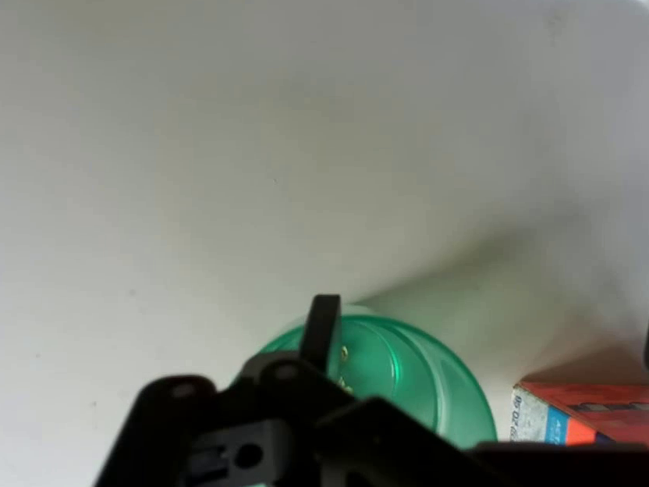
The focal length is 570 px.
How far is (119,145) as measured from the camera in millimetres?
294

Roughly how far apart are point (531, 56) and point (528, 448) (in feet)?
0.92

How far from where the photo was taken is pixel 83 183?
11.52 inches

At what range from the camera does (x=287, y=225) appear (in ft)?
1.00

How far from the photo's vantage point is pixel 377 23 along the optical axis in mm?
309

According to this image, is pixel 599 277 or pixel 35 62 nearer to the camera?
pixel 35 62

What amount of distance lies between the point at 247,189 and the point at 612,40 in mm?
229

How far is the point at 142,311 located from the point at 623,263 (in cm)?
27.2

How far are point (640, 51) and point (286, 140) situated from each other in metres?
0.22

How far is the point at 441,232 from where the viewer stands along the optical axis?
314 millimetres

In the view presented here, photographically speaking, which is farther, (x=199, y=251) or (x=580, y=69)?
(x=580, y=69)

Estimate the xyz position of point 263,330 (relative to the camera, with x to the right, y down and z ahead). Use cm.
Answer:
(-3.1, 4.6, 30.3)

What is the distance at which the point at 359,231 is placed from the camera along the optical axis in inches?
12.16

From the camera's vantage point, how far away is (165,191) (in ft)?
0.97

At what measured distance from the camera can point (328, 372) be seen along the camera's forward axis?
0.13 m

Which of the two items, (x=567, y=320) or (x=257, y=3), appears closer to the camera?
(x=257, y=3)

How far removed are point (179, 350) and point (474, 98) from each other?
8.21 inches

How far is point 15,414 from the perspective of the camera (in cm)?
29.1

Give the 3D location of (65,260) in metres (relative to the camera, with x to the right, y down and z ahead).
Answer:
(-0.124, 0.008, 0.292)

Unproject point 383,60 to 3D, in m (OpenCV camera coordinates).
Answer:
(0.032, -0.099, 0.310)

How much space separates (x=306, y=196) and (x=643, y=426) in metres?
0.20
